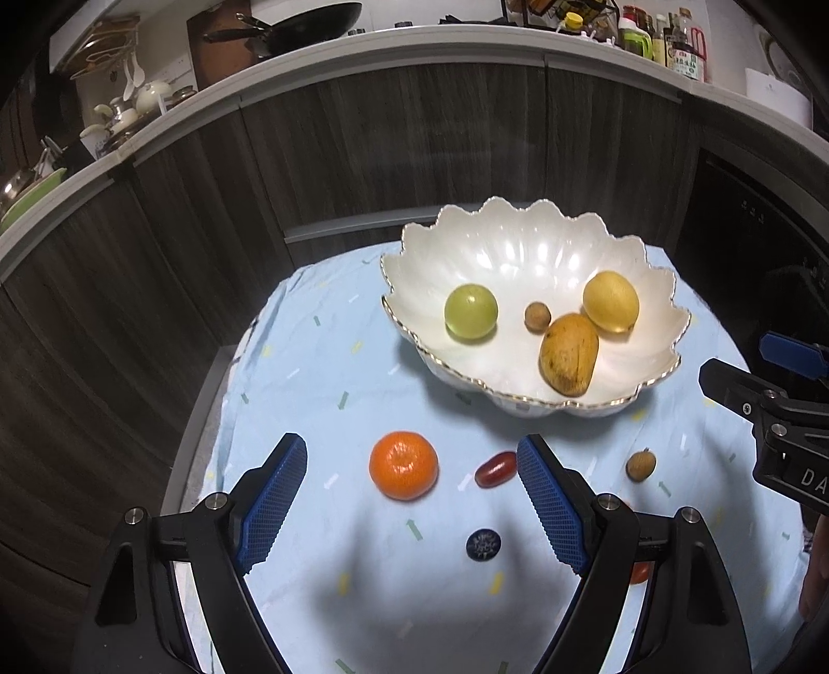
(1) Which is further off, the white scalloped bowl or the red grape tomato? Answer in JSON.
Solution: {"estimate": "white scalloped bowl"}
(2) the mango or the blueberry nearer to camera
Answer in JSON.
Solution: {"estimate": "blueberry"}
(3) Say the depth of the lemon. (Unit: centimetres) Answer in JSON.
Solution: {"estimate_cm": 24.2}
(4) The small brown longan and the mandarin: which of them is farther from the lens? Answer in JSON.
Solution: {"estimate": "small brown longan"}
